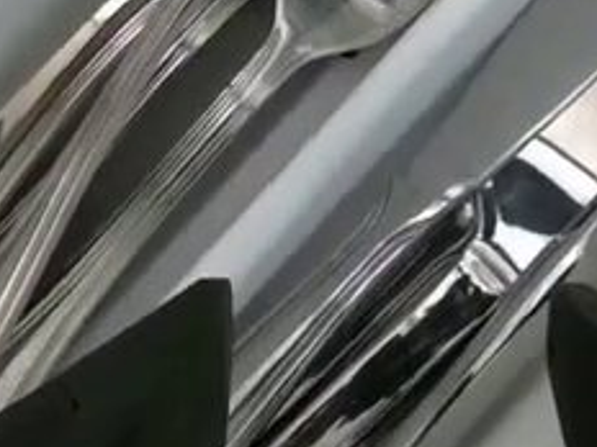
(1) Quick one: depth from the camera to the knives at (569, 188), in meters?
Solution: Somewhere near 0.142 metres.
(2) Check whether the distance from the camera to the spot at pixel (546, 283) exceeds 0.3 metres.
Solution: No.
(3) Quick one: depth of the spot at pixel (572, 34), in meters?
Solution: The depth is 0.140 metres.
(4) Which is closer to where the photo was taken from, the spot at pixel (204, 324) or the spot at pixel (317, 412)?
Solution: That would be the spot at pixel (204, 324).
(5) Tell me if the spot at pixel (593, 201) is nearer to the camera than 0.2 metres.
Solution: Yes.
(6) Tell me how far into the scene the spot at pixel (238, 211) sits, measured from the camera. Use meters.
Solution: Maybe 0.147 metres.
